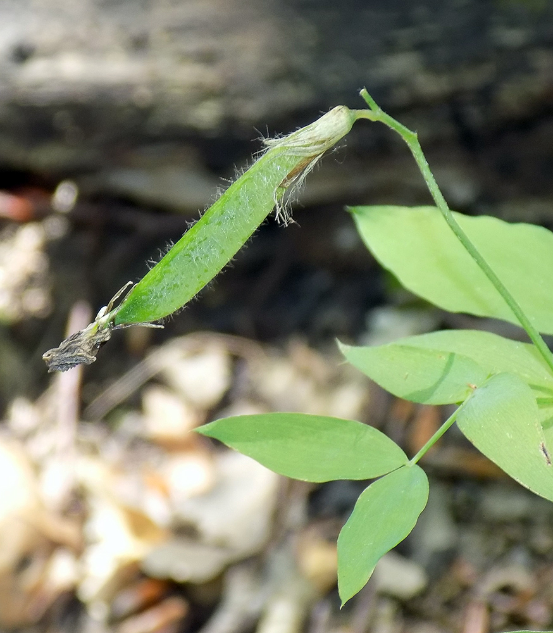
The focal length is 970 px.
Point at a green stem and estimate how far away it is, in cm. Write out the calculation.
Position in the image: (436, 435)
Edges: (410, 464), (469, 396)
Span in the image = sqrt((469 - 410)**2 + (464 - 396)**2) = 90 px
Physical span ~ 1.1 cm
Depth = focal length * physical span / span in the image = 970 * 1.1 / 90 = 11.9 cm
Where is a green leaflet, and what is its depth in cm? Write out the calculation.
Position in the image: (309, 445)
Edges: (199, 428), (406, 459)
Span in the image = sqrt((406 - 199)**2 + (459 - 428)**2) = 209 px
Physical span ~ 2.5 cm
Depth = focal length * physical span / span in the image = 970 * 2.5 / 209 = 11.6 cm
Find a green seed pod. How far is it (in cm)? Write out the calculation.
Position in the image: (212, 237)
Edges: (50, 369), (366, 111)
Span in the image = sqrt((366 - 50)**2 + (369 - 111)**2) = 408 px
Physical span ~ 5.0 cm
Depth = focal length * physical span / span in the image = 970 * 5.0 / 408 = 11.9 cm
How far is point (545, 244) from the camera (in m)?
0.138
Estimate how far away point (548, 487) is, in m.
0.112
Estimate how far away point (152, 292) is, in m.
0.120
